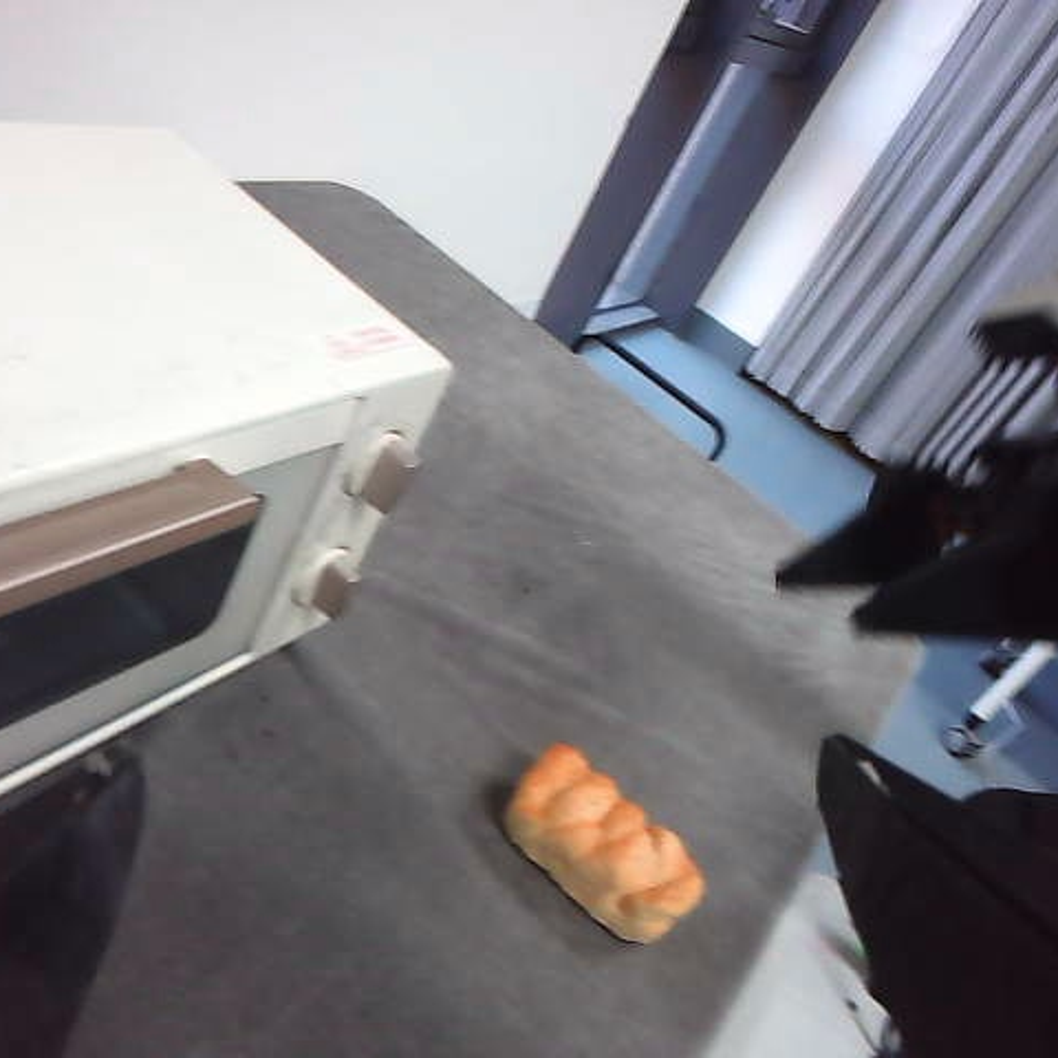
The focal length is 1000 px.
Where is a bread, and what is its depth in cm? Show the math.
Pixel: (605, 843)
Opposite edges: (521, 778), (682, 918)
Size in the image = √((682 − 521)² + (918 − 778)²) = 213 px
Actual size ≈ 10.5 cm
Depth = focal length × actual size / size in the image = 1000 × 10.5 / 213 = 49.3 cm
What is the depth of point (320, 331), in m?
0.42
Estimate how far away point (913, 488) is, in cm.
37.3
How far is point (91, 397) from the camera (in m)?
0.32
